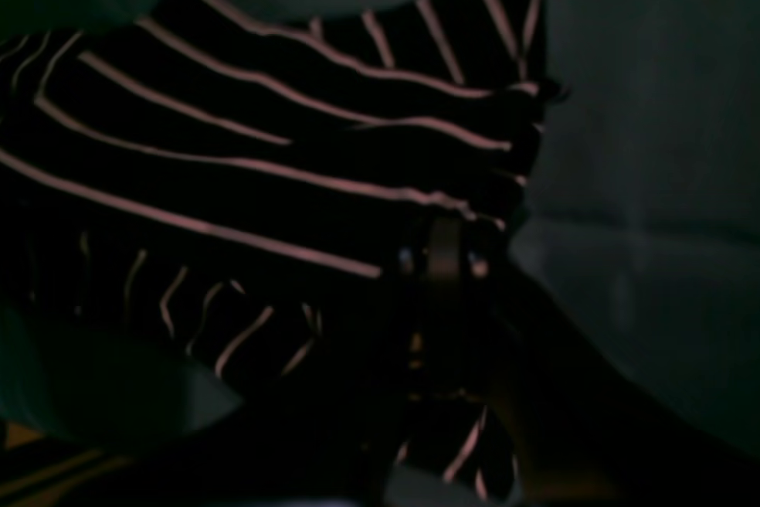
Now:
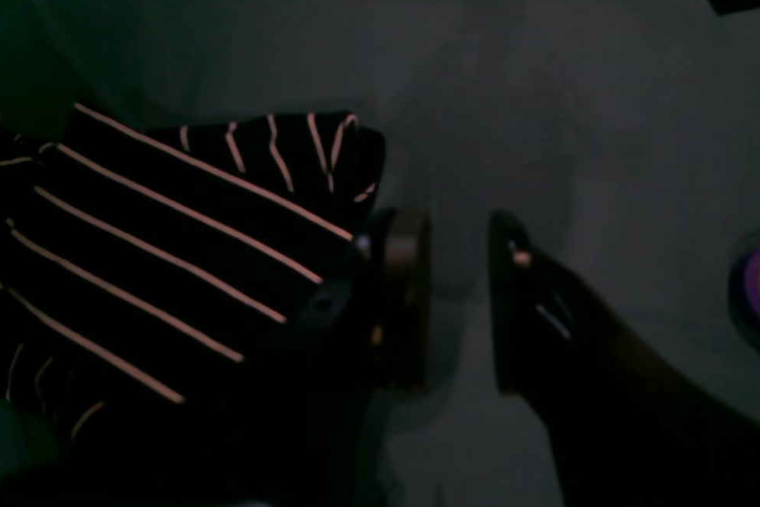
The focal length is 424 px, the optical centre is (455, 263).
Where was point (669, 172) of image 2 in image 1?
[729, 60]
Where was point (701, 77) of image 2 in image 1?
out of view
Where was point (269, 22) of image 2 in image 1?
out of view
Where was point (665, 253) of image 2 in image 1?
[720, 155]
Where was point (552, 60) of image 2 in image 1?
out of view
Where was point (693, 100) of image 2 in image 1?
out of view
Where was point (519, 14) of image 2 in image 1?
out of view
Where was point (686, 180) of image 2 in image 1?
[749, 69]
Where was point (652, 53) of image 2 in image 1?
out of view
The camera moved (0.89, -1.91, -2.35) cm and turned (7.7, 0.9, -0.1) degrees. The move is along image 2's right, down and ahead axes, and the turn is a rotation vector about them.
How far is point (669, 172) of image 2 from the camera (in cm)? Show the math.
In image 1: (729, 60)
Lens distortion: small
Without the rotation = (729, 60) rotated by (-7.7, -0.9, 0.1) degrees = (706, 128)
Disparity in y = 128 - 172 = -44 px
Pixels from centre = 128 - 263 = -135 px
Depth = (focal length · move down - pixels from centre · move ahead) / disparity = (424 · (-1.91) - (-135) · (-2.35)) / (-44) = (-809.84 - 317.25) / (-44) = -1127.09 / (-44) = 25.6 cm
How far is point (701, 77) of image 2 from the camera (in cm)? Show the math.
In image 1: out of view, so can't triangulate
Depth ≈ 25.7 cm
